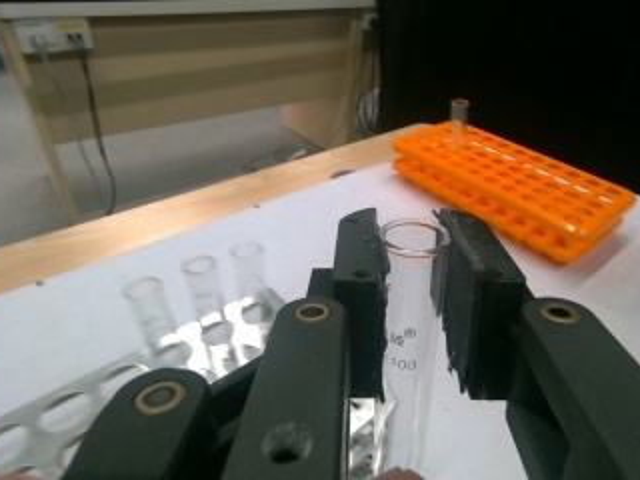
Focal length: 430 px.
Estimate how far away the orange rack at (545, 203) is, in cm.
45.0
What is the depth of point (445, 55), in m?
1.44
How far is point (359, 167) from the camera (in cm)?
59.4
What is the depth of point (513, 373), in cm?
8.1
